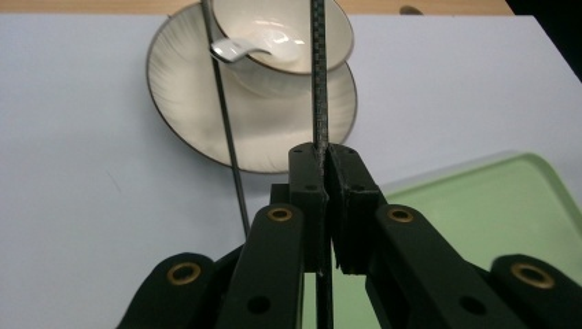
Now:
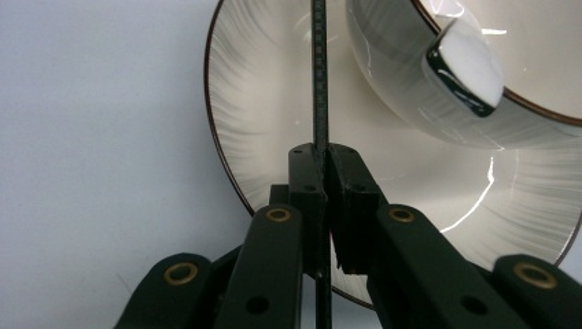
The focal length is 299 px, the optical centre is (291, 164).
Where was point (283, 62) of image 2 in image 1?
[192, 69]
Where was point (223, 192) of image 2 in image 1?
[161, 134]
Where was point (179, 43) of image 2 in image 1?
[134, 63]
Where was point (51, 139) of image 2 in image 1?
[68, 111]
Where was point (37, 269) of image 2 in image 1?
[65, 170]
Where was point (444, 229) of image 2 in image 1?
hidden
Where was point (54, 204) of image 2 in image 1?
[71, 141]
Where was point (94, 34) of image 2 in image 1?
[87, 61]
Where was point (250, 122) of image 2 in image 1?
[173, 97]
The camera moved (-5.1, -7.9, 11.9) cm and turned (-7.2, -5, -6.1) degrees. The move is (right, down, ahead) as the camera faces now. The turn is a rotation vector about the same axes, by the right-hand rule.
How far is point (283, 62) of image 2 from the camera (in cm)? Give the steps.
In image 1: (192, 69)
Lens distortion: small
Corrected for the turn = (192, 69) rotated by (7.2, 5, 6.1) degrees = (229, 19)
Disparity in x = 229 − 283 = -54 px
Pixels from centre = 229 − 291 = -62 px
Depth = (focal length × move right − pixels from centre × move ahead) ÷ disparity = (299 × (-5.1) − (-62) × 11.9) ÷ (-54) = (-1524.9 − (-737.8)) ÷ (-54) = -787.1 ÷ (-54) = 14.6 cm
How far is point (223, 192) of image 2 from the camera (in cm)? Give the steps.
In image 1: (161, 134)
Lens distortion: small
Corrected for the turn = (161, 134) rotated by (7.2, 5, 6.1) degrees = (194, 85)
Disparity in y = 85 − 192 = -107 px
Pixels from centre = 85 − 164 = -79 px
Depth = (focal length × move down − pixels from centre × move ahead) ÷ disparity = (299 × (-7.9) − (-79) × 11.9) ÷ (-107) = (-2362.1 − (-940.1)) ÷ (-107) = -1422 ÷ (-107) = 13.3 cm
